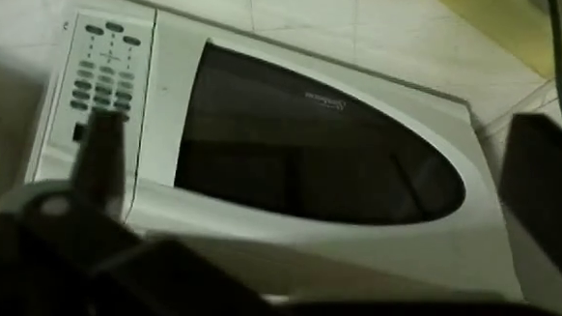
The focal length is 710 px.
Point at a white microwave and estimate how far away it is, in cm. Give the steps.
Location: (308, 164)
Opposite edges: (43, 98), (507, 240)
Apparent size = √((507 − 43)² + (240 − 98)²) = 485 px
Real size ≈ 46.4 cm
Depth = focal length × real size / apparent size = 710 × 46.4 / 485 = 67.9 cm
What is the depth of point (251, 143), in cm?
66.4
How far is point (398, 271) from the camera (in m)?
0.604
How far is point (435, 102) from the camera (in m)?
0.786
